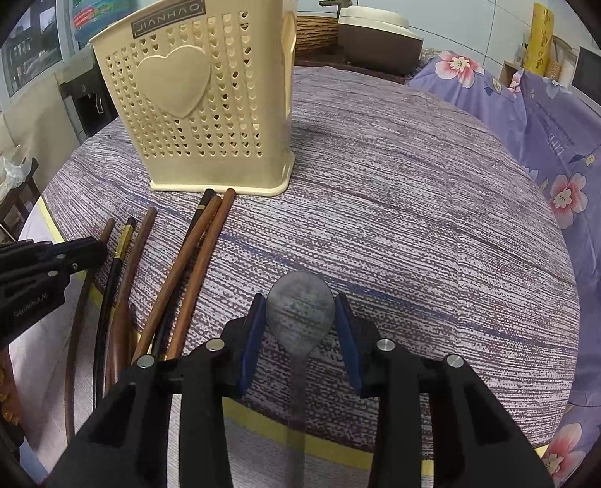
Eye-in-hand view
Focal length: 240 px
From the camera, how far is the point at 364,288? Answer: about 134 millimeters
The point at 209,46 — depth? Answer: about 87 millimeters
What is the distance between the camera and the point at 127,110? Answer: about 119 millimeters
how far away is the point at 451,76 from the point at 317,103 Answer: about 453 millimeters
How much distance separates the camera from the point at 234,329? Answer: about 91 millimeters
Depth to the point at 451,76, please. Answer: about 405 millimeters
